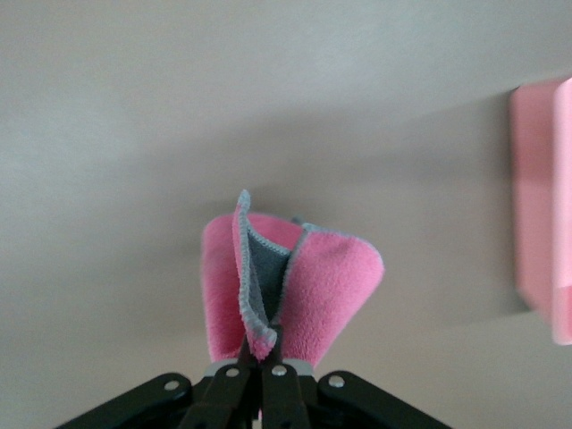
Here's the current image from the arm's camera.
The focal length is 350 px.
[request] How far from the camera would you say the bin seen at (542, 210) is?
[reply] Around 40.6 cm.
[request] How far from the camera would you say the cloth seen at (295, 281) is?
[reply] Around 18.1 cm.
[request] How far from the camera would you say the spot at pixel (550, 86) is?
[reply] Around 35.3 cm.
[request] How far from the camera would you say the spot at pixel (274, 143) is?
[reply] Around 46.8 cm.
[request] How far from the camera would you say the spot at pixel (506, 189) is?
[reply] Around 47.0 cm.
